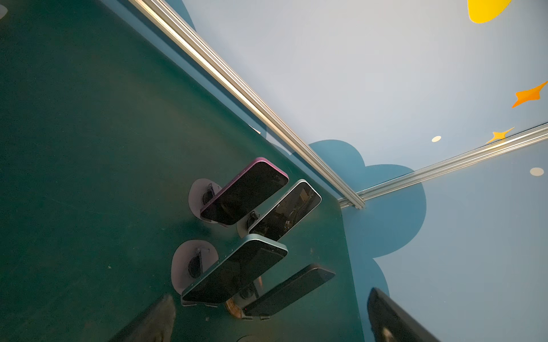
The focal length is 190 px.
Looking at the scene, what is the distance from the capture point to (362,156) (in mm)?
690

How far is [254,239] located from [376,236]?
2.472 feet

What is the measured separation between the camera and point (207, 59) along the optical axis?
386mm

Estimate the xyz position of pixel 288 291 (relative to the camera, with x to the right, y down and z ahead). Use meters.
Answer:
(0.027, 0.139, 0.283)

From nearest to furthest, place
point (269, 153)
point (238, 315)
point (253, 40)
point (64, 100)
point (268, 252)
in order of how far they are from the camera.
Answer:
point (268, 252)
point (64, 100)
point (238, 315)
point (253, 40)
point (269, 153)

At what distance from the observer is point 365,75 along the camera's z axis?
0.450 m

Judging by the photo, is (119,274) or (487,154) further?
(487,154)

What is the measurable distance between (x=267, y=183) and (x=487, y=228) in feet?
2.486

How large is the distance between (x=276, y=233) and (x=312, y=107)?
13.45 inches

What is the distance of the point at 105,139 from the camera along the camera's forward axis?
0.901 ft

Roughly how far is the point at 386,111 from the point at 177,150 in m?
0.544

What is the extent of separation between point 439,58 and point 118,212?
0.662 m

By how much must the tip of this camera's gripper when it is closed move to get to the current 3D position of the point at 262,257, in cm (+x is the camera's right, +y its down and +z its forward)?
(-0.8, 2.5, 13.9)

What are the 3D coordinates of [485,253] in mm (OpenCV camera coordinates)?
(653, 176, 578)

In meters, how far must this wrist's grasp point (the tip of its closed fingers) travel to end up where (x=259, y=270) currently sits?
0.162

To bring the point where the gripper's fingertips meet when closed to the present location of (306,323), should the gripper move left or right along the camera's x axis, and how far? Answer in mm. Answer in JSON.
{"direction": "right", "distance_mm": 93}

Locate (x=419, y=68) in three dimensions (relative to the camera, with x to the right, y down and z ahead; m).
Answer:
(0.340, -0.259, 0.434)

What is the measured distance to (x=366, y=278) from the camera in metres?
0.761

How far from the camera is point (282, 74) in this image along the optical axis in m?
0.450

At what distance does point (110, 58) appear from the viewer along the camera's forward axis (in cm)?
31.8

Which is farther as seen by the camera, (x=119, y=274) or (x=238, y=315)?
(x=238, y=315)

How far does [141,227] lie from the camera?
0.275m

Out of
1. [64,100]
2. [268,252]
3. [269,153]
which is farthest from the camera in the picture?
[269,153]

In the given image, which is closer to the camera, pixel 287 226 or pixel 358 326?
pixel 287 226

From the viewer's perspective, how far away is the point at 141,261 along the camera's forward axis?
0.858 feet

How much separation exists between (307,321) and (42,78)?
24.86 inches

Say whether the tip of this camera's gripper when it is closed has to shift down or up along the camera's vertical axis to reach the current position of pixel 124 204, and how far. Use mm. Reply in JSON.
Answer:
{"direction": "up", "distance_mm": 33}
